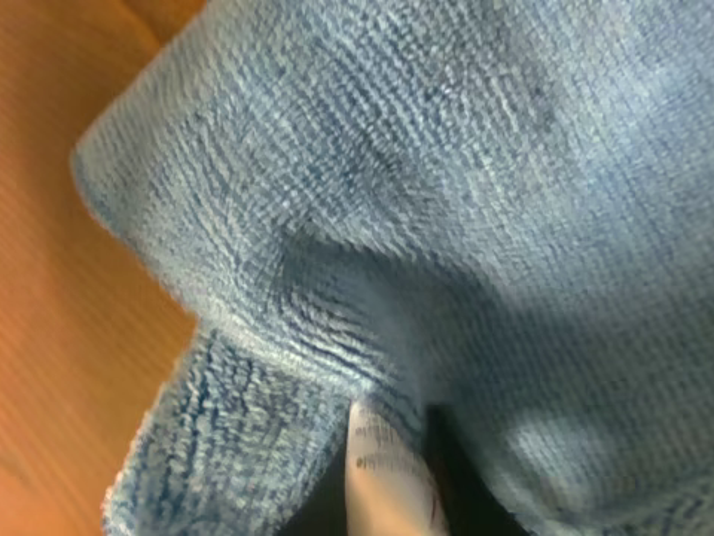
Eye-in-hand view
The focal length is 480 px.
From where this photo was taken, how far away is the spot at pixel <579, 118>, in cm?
8.3 centimeters or so.
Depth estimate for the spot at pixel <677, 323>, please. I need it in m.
Roughly 0.081 meters.
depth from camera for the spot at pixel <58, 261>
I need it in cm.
That's 17.8 centimeters.
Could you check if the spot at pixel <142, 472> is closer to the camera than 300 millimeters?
yep
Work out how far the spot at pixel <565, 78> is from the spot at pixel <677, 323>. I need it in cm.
Approximately 4.8 centimeters.
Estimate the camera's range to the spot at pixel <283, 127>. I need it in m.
0.090 meters from the camera.
